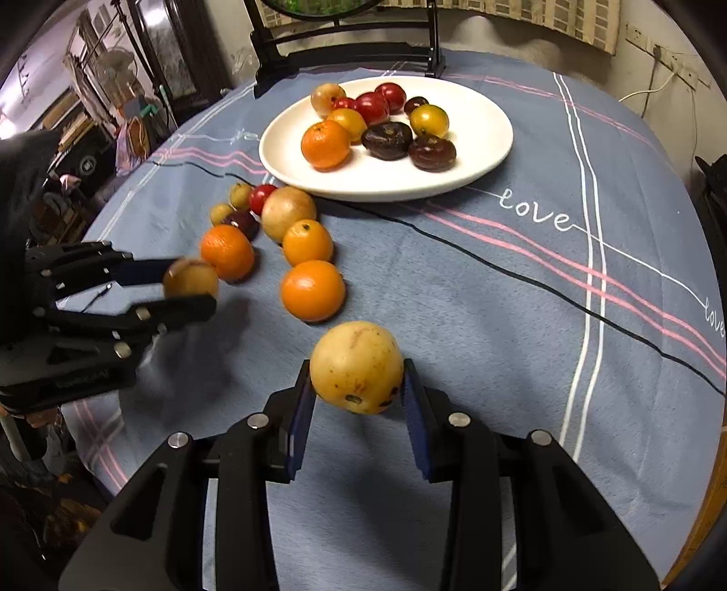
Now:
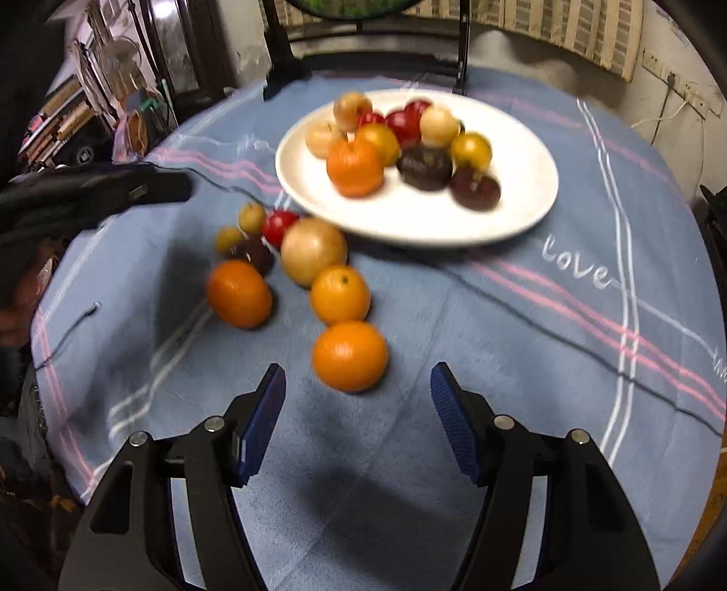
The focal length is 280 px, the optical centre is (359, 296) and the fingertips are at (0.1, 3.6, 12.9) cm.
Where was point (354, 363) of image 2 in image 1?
[314, 293]
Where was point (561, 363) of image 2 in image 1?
[518, 297]
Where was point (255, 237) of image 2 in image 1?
[243, 210]
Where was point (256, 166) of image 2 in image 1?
[246, 154]
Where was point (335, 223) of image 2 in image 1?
[304, 188]
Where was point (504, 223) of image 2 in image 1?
[455, 176]
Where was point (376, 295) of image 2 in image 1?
[340, 244]
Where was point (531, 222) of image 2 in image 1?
[479, 173]
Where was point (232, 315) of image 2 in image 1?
[219, 268]
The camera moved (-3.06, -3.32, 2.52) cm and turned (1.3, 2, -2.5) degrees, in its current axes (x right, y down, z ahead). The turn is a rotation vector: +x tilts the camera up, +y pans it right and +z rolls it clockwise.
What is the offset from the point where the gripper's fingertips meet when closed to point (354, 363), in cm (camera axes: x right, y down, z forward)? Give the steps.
Match in image 1: (314, 293)
Lens distortion: small
Corrected for the turn = (314, 293) rotated by (-1.3, -2, 2.5) degrees = (304, 297)
Parallax in y = 297 - 363 = -66 px
Pixels from centre = 297 - 296 = 1 px
Depth = (focal length × move down - pixels from centre × move ahead) / parallax = (280 × (-3.32) - 1 × 2.52) / (-66) = (-929.6 - 2.52) / (-66) = -932.12 / (-66) = 14.1 cm
Right of the camera = (x - centre x) × depth / focal length = (354 - 359) × 14.1 / 280 = -0.3 cm
Down from the camera = (y - centre y) × depth / focal length = (363 - 296) × 14.1 / 280 = 3.4 cm
Offset = (right, down, depth) - fingertips = (-0.3, 3.4, 14.1) - (0.1, 3.6, 12.9) = (-0.4, -0.2, 1.2) cm
Between the fingers? maybe
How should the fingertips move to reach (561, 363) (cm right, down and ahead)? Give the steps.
Match in image 1: (518, 297)
Lens distortion: too large to triangulate
Depth by eye ≈ 13.9 cm
Right of the camera ≈ 12.7 cm
Down from the camera ≈ 4.2 cm
Offset = (right, down, depth) - fingertips = (12.7, 4.2, 13.9) - (0.1, 3.6, 12.9) = (12.6, 0.6, 1.0) cm
Between the fingers? no
